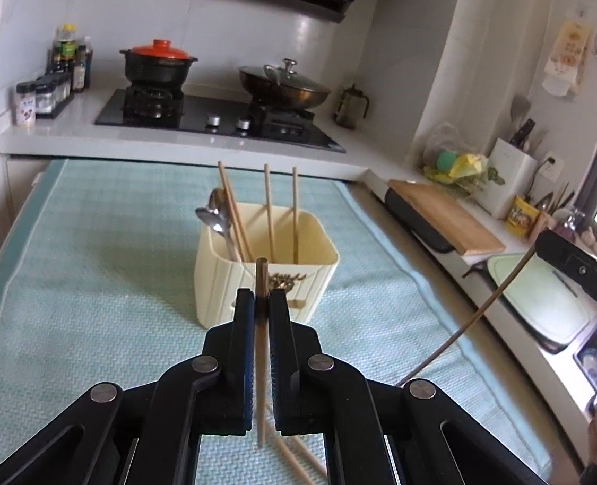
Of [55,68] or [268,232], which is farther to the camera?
[55,68]

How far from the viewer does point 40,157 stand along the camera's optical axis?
59.9 centimetres

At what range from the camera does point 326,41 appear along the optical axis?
48.24 inches

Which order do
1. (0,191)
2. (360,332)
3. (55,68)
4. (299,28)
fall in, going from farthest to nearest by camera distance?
(299,28) → (55,68) → (0,191) → (360,332)

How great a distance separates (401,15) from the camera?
3.426 feet

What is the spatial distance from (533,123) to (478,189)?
320 mm

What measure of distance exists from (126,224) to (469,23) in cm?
123.4

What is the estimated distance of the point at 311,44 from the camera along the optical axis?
1.215m

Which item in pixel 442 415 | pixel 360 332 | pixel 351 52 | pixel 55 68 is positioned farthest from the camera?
pixel 351 52

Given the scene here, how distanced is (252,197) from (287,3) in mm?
839

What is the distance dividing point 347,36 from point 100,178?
1.197 meters

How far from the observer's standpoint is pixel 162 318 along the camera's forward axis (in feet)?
1.318

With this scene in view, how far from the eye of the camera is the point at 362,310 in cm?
54.0

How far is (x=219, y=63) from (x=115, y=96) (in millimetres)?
448

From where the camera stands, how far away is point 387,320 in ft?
1.767

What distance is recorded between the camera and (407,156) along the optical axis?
1.114 m

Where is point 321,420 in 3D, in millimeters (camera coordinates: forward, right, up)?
(69, 6, -42)

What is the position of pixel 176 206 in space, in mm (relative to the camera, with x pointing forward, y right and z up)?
(615, -241, 69)

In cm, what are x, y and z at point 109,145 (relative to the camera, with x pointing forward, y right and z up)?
(64.6, -43.7, 22.3)

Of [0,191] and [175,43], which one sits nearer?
[0,191]

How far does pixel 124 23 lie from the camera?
2.912 ft

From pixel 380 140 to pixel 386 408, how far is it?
1.289 meters

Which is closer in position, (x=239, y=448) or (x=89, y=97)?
(x=239, y=448)
